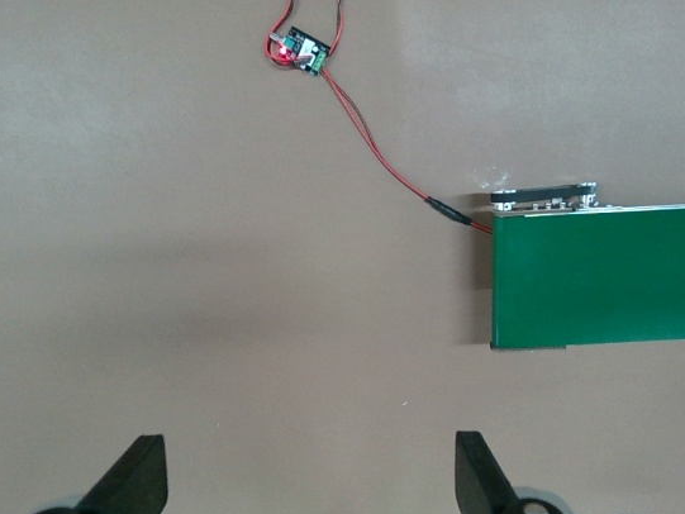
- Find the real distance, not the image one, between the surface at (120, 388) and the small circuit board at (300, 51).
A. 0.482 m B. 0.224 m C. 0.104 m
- A.
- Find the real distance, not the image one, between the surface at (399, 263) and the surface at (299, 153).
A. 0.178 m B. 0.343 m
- A.
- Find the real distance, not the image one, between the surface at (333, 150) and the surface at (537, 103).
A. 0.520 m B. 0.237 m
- B.
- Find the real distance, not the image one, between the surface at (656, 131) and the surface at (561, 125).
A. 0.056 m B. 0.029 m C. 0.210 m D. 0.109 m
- D.
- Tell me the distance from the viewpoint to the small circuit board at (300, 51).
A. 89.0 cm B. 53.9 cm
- B.
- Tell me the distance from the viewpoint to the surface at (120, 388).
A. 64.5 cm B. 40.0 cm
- A.
